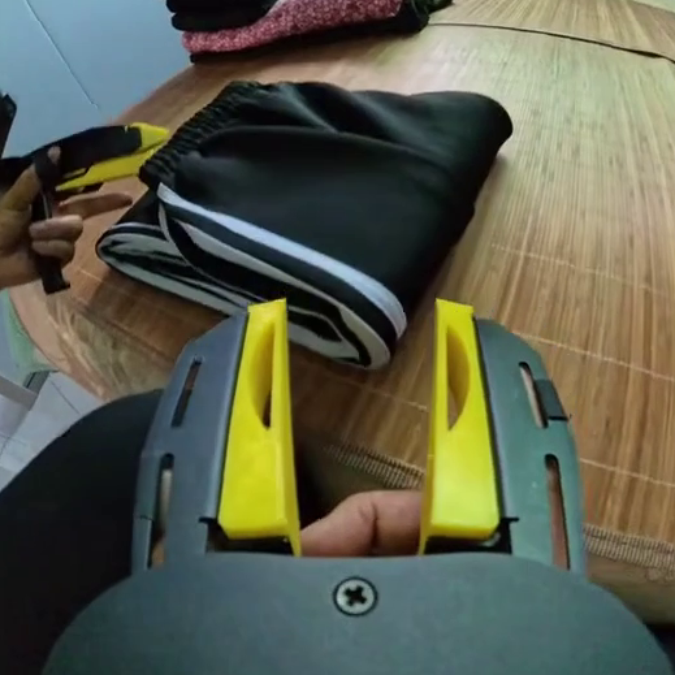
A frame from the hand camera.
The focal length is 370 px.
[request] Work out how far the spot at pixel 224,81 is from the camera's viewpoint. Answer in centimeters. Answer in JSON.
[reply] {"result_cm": 73.1}
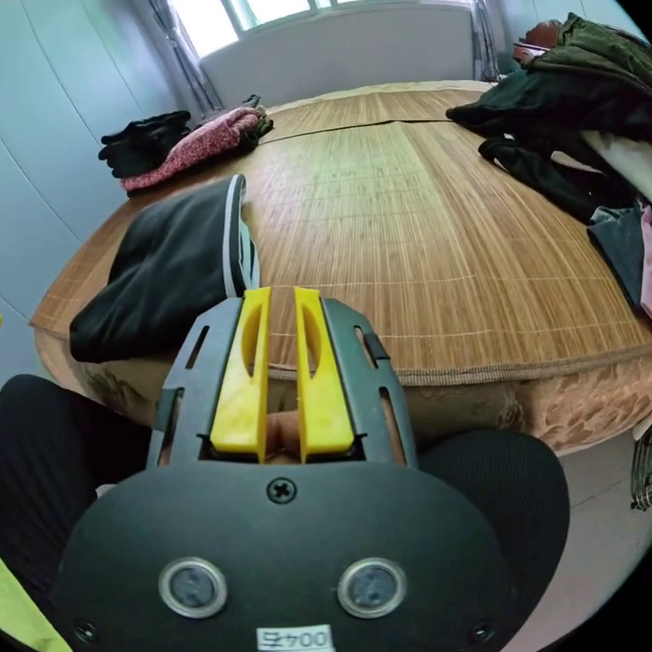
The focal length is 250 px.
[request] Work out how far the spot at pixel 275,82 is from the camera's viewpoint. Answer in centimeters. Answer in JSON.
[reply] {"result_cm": 157.5}
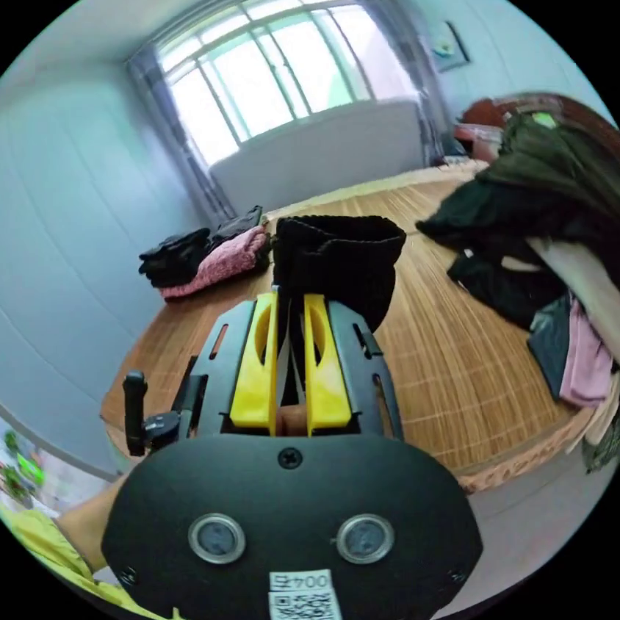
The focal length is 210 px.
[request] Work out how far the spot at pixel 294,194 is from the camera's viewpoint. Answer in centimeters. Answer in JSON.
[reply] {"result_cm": 223.5}
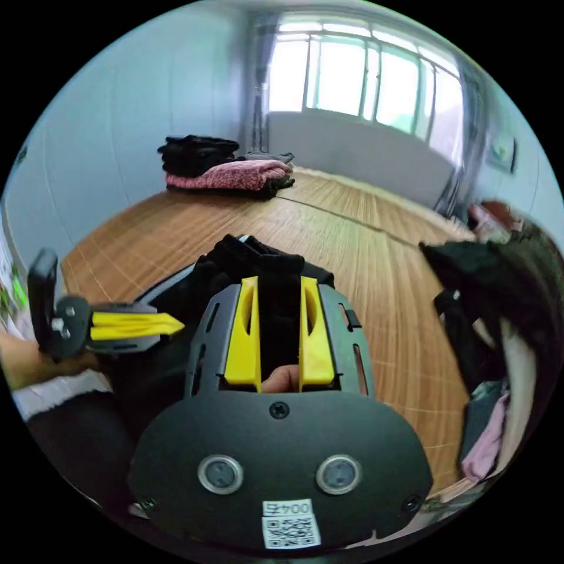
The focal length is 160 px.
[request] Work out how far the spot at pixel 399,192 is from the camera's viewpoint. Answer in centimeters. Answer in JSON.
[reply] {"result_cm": 155.2}
